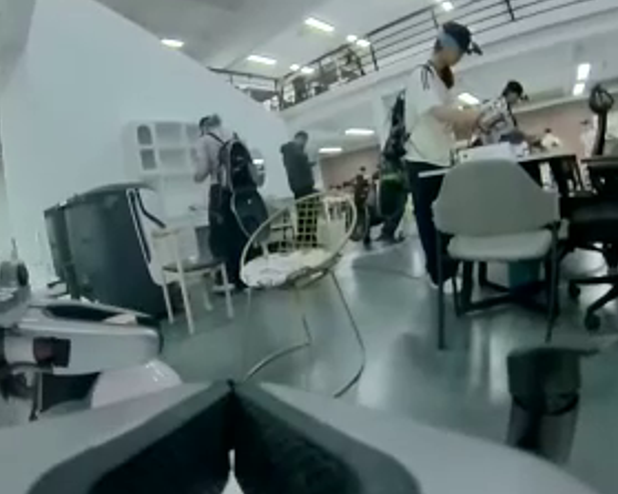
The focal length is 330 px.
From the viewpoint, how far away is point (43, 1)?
219.6cm

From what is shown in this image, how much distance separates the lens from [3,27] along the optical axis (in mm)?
1412

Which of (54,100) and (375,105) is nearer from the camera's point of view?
(54,100)

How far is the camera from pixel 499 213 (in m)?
1.139

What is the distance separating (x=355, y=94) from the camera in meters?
5.560

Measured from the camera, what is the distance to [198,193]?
140.86 inches

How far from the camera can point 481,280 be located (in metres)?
2.044

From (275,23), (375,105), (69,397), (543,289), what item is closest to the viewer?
(69,397)

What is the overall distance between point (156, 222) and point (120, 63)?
2.137 metres

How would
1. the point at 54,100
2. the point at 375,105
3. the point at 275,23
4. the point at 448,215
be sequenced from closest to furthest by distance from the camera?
the point at 448,215 < the point at 54,100 < the point at 375,105 < the point at 275,23

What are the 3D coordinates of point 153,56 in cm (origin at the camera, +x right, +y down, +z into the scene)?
(-173.9, -222.8, 322.9)

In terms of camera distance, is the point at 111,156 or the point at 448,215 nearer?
the point at 448,215

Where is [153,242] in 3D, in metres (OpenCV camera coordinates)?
(-1.079, -0.019, 2.174)

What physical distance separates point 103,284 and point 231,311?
0.935 metres

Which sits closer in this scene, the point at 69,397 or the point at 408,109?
the point at 69,397

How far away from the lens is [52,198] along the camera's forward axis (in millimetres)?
2401

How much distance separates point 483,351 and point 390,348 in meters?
0.407

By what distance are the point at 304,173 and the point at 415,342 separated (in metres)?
2.684

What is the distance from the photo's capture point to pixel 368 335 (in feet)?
5.722

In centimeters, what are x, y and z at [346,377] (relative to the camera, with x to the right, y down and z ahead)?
(16.6, 54.3, 138.4)

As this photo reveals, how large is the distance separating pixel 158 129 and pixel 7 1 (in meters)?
2.057

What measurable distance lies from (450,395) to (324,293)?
4.653 ft

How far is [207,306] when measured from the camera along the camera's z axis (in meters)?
2.463
